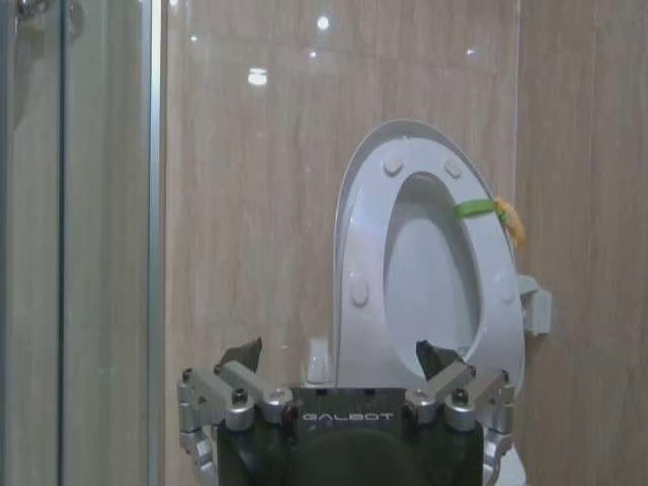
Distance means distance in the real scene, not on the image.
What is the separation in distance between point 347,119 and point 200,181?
0.443m

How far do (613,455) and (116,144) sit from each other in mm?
1307

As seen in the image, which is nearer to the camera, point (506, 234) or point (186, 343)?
point (506, 234)

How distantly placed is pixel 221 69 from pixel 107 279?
510 mm

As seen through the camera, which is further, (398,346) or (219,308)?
(219,308)

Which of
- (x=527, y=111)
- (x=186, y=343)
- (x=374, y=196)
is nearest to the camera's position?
(x=374, y=196)

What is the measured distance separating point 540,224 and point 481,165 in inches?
8.64

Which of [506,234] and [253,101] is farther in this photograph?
[253,101]

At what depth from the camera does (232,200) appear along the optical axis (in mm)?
923

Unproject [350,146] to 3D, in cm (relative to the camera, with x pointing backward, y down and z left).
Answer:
(-98.6, -22.8, -6.9)

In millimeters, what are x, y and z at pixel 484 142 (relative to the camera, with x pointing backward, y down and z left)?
(-1070, -259, -511)

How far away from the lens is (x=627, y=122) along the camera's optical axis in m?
0.753

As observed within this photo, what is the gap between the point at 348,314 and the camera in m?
0.595

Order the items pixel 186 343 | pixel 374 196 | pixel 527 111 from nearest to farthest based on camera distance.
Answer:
1. pixel 374 196
2. pixel 186 343
3. pixel 527 111

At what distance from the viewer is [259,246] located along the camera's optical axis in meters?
0.936

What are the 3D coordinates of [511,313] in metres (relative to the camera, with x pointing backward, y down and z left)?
(-0.637, 0.095, -0.358)

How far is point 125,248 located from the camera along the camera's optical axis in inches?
33.06

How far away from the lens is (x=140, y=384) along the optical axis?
33.95 inches

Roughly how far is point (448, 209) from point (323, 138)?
1.390 feet

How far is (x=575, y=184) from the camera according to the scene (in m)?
0.876

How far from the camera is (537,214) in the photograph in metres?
1.002

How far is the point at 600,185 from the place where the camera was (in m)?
0.808

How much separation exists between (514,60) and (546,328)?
0.656 metres
